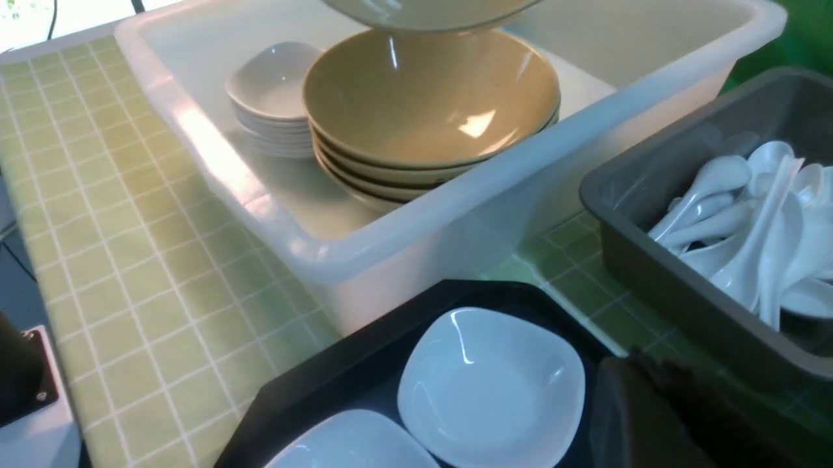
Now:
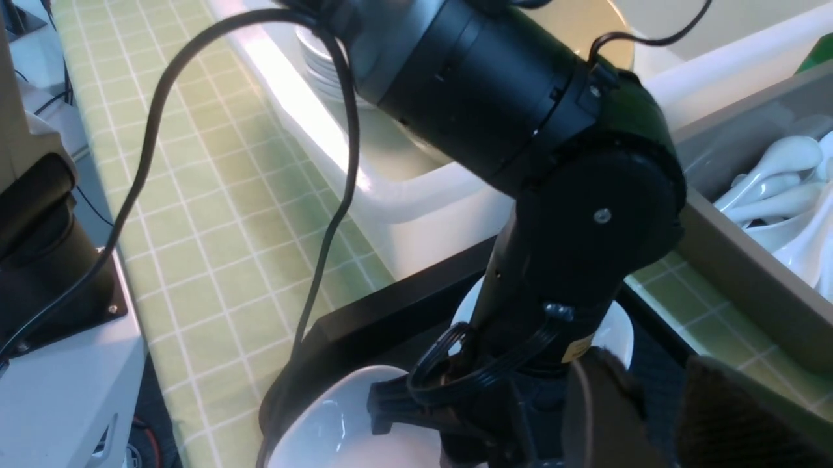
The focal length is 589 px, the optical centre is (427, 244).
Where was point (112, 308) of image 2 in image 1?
[41, 395]
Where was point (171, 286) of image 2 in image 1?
[106, 366]
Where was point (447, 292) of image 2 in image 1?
[393, 346]
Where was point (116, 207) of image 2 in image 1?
[46, 285]
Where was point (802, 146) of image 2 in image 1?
[731, 165]
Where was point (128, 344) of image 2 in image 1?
[60, 432]
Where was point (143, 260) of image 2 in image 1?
[76, 340]
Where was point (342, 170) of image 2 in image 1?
[272, 232]
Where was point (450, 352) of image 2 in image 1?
moved
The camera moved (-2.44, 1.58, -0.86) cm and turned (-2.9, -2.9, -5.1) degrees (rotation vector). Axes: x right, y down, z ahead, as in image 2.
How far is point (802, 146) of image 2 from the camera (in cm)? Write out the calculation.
In image 1: (731, 165)
Lens distortion: small
With the camera's turn undone = (731, 165) rotated by (2.9, 2.9, 5.1) degrees = (780, 162)
Shift in x = 780 - 802 = -22 px
Pixels from centre = 780 - 427 = 353 px
Depth = (focal length * move right - pixels from centre * move ahead) / shift = (589 * (-2.44) - 353 * (-0.86)) / (-22) = (-1437.16 - (-303.58)) / (-22) = -1133.58 / (-22) = 51.5 cm
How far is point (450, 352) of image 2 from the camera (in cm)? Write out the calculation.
In image 1: it moved, so can't triangulate
Estimated depth: about 31.1 cm
